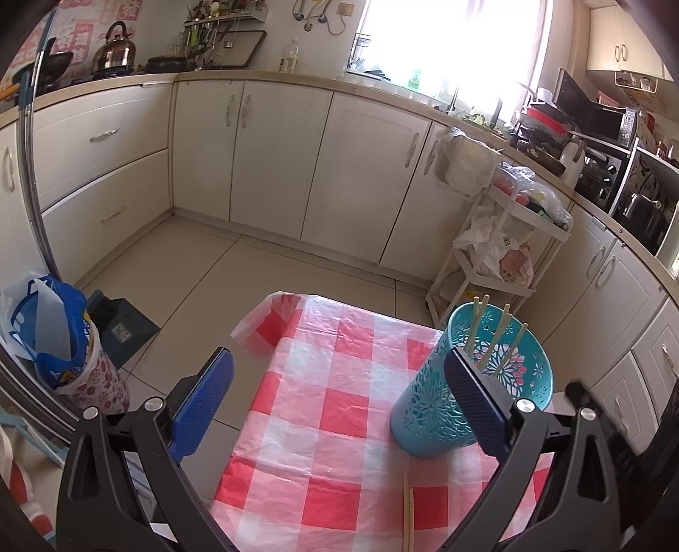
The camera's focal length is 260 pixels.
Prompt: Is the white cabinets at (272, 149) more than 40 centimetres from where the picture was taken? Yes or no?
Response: yes

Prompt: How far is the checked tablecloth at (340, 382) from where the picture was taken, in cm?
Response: approx. 31 centimetres

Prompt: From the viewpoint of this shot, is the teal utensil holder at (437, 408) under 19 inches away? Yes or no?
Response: yes

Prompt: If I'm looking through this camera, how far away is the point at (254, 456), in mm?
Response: approx. 211 millimetres

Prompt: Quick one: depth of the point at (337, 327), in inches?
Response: approx. 15 inches

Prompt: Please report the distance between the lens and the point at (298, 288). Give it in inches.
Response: approx. 42 inches

